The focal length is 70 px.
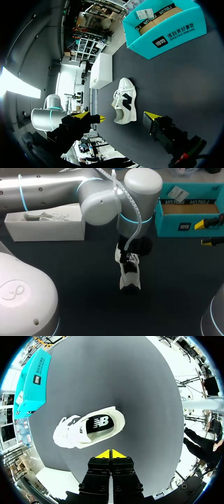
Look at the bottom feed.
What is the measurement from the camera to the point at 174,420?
260mm

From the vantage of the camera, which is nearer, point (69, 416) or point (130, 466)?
point (130, 466)

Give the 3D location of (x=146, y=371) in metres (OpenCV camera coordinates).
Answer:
(0.152, -0.220, 0.238)

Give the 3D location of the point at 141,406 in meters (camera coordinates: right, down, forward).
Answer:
(0.114, -0.057, 0.259)

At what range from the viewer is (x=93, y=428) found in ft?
0.773

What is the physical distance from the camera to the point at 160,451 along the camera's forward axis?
28.0 centimetres

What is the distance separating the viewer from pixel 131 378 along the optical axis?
0.808ft

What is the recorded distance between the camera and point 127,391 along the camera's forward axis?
0.254 meters

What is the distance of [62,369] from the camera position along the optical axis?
243 millimetres

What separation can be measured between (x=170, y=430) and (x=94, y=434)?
1.116ft

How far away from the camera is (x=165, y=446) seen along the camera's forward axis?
0.277m

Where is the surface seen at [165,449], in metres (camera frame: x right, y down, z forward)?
(0.275, 0.142, 0.279)

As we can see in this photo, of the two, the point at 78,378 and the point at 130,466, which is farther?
the point at 78,378

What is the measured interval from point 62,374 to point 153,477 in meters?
0.770

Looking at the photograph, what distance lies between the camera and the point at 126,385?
25.1 cm

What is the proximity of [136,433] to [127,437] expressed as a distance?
1.41 inches

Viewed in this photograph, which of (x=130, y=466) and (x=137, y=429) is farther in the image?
(x=137, y=429)

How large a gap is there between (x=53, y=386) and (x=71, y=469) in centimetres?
45.0

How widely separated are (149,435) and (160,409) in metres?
0.117

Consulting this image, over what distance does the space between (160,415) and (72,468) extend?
0.500 metres

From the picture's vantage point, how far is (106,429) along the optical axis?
9.31 inches
